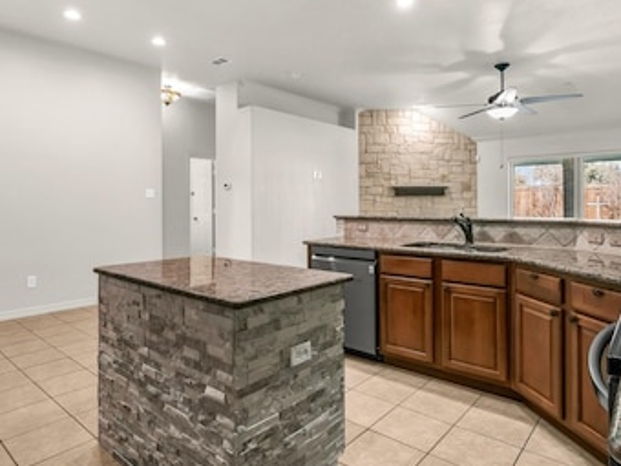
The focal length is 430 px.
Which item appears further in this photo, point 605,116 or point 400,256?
point 605,116

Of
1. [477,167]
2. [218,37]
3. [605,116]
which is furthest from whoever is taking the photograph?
[477,167]

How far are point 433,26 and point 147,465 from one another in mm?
4091

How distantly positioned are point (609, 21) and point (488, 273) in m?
2.93

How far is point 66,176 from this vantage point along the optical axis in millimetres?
4496

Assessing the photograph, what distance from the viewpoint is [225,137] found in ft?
19.0

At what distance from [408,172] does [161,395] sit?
6.68 m

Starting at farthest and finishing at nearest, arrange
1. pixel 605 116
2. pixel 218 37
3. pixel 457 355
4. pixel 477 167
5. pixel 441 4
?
pixel 477 167
pixel 605 116
pixel 218 37
pixel 441 4
pixel 457 355

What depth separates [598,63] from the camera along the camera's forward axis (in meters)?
5.02

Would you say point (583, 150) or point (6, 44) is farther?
point (583, 150)

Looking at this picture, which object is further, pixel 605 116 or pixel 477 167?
pixel 477 167

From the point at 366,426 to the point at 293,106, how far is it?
16.8 feet

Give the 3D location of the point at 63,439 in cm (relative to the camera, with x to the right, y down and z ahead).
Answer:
(-123, 101, 216)

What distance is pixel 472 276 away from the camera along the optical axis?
274cm

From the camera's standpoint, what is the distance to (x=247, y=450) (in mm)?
1468

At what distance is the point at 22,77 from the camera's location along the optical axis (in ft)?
13.5

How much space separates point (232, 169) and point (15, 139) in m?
2.47

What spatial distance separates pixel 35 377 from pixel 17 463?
3.46ft

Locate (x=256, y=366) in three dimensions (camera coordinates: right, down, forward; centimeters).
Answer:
(-19, 44, 148)

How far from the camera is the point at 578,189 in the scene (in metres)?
7.99

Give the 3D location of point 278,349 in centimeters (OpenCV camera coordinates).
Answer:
(-12, 41, 156)

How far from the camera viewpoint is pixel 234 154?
5.68 meters

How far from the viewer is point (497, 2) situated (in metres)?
3.52
